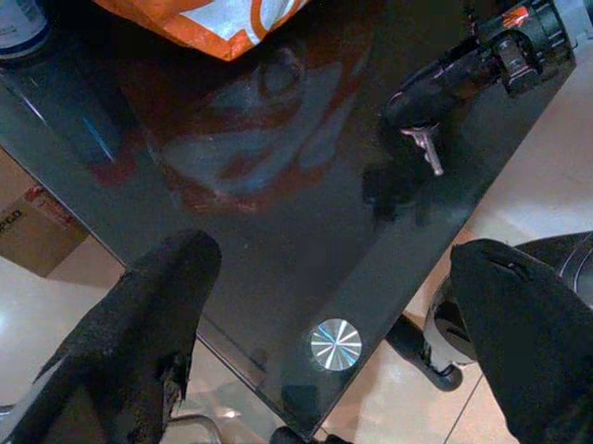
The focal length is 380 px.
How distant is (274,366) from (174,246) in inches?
5.76

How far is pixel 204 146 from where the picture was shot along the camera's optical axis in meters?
0.285

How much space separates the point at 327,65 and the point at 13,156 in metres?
0.258

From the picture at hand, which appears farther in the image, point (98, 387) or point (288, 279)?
point (288, 279)

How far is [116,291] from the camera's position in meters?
0.069

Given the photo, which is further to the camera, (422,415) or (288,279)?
(422,415)

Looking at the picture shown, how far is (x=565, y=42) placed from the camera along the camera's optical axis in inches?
7.40

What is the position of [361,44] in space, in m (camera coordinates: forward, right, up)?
(0.329, 0.055, 0.156)

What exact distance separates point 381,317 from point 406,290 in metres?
0.023

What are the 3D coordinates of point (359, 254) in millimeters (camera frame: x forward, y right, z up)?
(238, 37, -21)

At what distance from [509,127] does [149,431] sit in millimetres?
294

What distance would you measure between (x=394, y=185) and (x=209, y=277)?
18.9 centimetres

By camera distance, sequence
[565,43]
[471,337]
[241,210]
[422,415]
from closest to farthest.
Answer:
[471,337] → [565,43] → [241,210] → [422,415]

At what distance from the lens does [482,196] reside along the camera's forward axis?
252mm

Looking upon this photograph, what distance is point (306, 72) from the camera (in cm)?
31.7

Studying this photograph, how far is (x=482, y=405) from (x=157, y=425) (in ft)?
2.691

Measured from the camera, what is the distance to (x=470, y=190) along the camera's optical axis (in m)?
0.254

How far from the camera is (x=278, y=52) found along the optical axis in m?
0.330

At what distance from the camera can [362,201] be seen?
25.4 cm

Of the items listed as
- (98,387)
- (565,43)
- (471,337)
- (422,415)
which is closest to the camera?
(98,387)

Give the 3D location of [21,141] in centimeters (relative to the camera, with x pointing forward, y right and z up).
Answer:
(29.1, -21.6, 6.3)

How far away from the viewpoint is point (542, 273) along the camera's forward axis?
7.6 centimetres

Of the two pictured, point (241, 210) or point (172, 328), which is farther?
point (241, 210)
